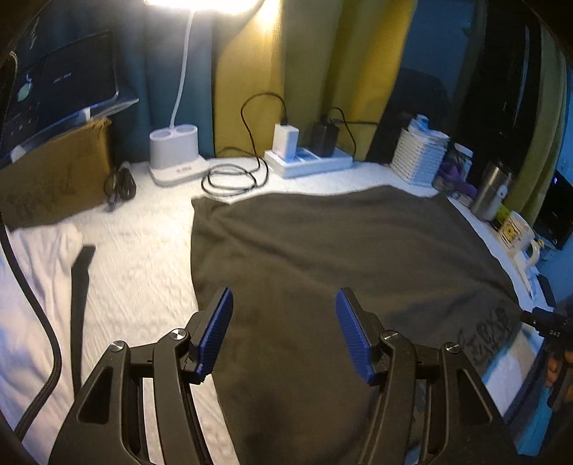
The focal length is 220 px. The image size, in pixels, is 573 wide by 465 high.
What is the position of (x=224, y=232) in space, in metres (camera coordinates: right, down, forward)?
(-0.067, -0.004, 0.236)

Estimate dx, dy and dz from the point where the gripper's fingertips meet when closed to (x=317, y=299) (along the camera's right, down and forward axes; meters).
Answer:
(0.032, 0.027, 0.079)

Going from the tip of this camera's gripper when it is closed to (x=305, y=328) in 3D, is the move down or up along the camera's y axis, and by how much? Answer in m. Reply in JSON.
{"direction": "down", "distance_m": 0.048}

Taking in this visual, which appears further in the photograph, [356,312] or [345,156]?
[345,156]

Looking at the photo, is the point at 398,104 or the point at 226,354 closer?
the point at 226,354

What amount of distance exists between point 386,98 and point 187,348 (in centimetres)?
49.8

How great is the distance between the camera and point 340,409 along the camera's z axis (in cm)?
13.2

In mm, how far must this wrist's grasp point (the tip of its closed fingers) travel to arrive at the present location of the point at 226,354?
71

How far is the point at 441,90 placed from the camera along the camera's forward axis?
372mm

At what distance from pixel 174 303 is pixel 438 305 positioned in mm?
301

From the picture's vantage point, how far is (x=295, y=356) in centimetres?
16.4

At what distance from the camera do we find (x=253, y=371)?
0.143 m

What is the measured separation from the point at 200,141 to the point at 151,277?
0.945 feet

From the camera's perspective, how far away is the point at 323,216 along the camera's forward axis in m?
0.306

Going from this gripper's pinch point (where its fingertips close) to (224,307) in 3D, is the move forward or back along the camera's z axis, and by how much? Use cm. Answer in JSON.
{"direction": "back", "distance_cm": 2.7}

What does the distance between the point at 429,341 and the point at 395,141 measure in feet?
1.557

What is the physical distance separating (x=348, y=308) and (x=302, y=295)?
4.57 inches

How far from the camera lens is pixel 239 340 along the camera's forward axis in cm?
15.6

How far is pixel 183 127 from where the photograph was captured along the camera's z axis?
333 millimetres

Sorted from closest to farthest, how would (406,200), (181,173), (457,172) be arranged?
(181,173) < (406,200) < (457,172)

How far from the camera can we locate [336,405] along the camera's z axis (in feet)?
0.443

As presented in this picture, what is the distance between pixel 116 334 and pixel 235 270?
0.452ft

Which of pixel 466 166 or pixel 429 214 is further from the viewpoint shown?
pixel 466 166

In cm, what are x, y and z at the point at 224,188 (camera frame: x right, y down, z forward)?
(-9.6, -7.6, 33.3)

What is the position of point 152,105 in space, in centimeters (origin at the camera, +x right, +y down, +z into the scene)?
(-23.4, -23.1, 28.3)

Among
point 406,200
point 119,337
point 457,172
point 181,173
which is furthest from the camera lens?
point 457,172

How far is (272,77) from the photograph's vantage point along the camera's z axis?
0.296 meters
